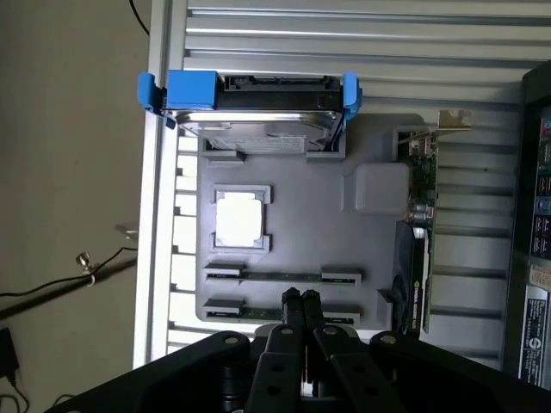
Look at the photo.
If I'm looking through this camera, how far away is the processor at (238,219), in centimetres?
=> Estimated at 31.8 centimetres.
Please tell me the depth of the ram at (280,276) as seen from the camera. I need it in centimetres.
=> Somewhere near 32.2 centimetres.
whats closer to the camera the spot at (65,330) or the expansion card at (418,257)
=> The closer one is the expansion card at (418,257).
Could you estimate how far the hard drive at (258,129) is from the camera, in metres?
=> Its depth is about 0.203 metres.
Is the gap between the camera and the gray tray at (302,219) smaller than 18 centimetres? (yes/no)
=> No
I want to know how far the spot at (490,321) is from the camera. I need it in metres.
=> Depth: 0.321 metres.
